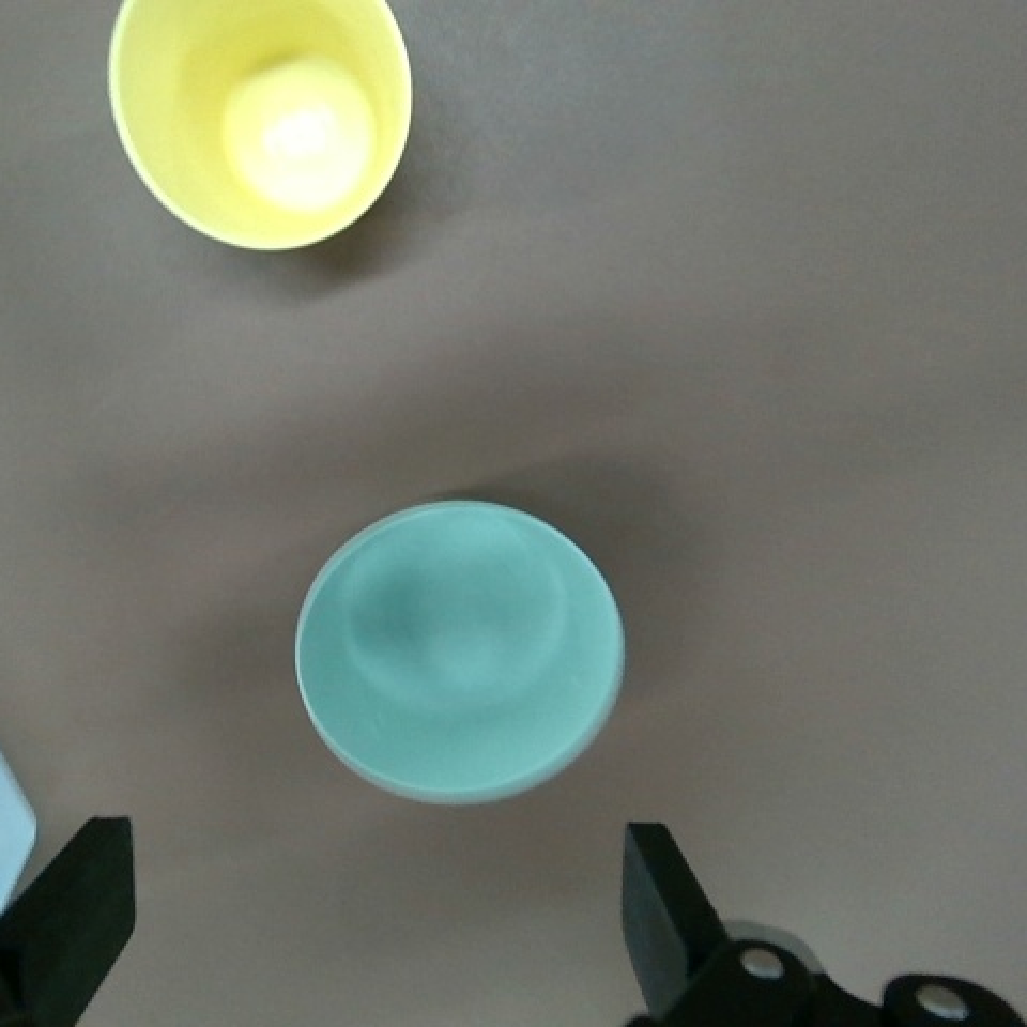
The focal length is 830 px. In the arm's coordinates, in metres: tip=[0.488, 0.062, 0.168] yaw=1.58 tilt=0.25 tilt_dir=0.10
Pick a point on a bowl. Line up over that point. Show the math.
Bowl: pixel (461, 649)
Going straight down, the gripper lands at: (397, 531)
Offset right in the image ≈ 0.026 m
Offset up in the image ≈ -0.054 m
Image right, in the arm's axes = (cos(yaw), sin(yaw)) = (cos(1.58), sin(1.58)) = (-0.009, 1.000)
Image up, in the arm's axes = (-sin(yaw), cos(yaw)) = (-1.000, -0.009)
Move = offset right × image right + offset up × image up = 0.026 × (-0.009, 1.000) + (-0.054) × (-1.000, -0.009) = (0.054, 0.026) m
Target = tip + move = (0.488, 0.062) + (0.054, 0.026) = (0.542, 0.088) m
Distance to move = √(0.054² + 0.026²) = 0.060 m
Already lined up (within 0.02 m)? 0.060 ≥ 0.02, so no
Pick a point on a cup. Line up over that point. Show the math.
Cup: pixel (262, 108)
Going straight down, the gripper lands at: (397, 531)
Offset right in the image ≈ -0.042 m
Offset up in the image ≈ 0.155 m
Image right, in the arm's axes = (cos(yaw), sin(yaw)) = (cos(1.58), sin(1.58)) = (-0.009, 1.000)
Image up, in the arm's axes = (-sin(yaw), cos(yaw)) = (-1.000, -0.009)
Move = offset right × image right + offset up × image up = -0.042 × (-0.009, 1.000) + 0.155 × (-1.000, -0.009) = (-0.155, -0.043) m
Target = tip + move = (0.488, 0.062) + (-0.155, -0.043) = (0.333, 0.019) m
Distance to move = √((-0.155)² + (-0.043)²) = 0.161 m
Already lined up (within 0.02 m)? 0.161 ≥ 0.02, so no
